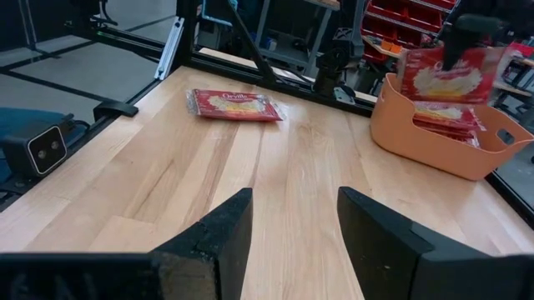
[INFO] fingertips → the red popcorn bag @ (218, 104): 412 mm.
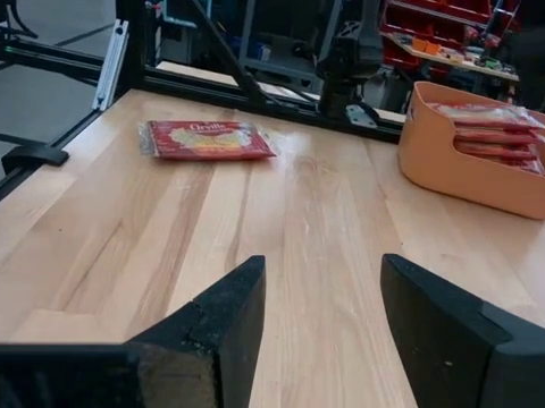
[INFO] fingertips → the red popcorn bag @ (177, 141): 407 mm.
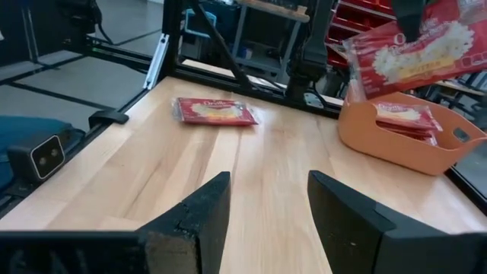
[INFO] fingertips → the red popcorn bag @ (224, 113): 422 mm.
